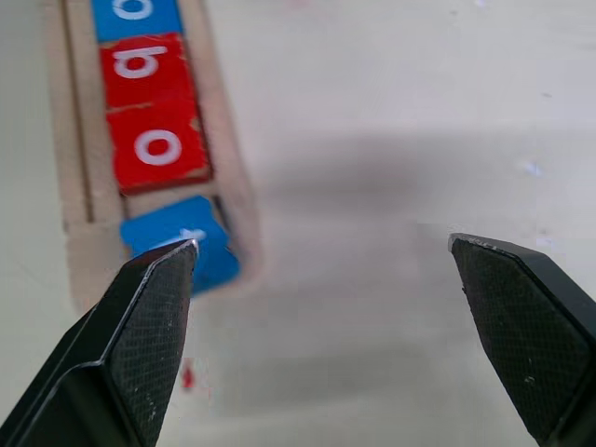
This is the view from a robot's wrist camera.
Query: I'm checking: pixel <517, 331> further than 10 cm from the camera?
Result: no
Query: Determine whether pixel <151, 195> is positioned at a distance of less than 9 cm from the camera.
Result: no
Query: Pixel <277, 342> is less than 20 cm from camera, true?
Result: yes
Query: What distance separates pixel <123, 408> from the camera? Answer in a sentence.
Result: Along the camera's viewing axis, pixel <123, 408> is 5.9 cm out.
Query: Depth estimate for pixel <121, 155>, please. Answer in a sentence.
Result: Pixel <121, 155> is at a depth of 12.3 cm.
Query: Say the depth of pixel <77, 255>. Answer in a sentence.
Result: Pixel <77, 255> is at a depth of 11.9 cm.
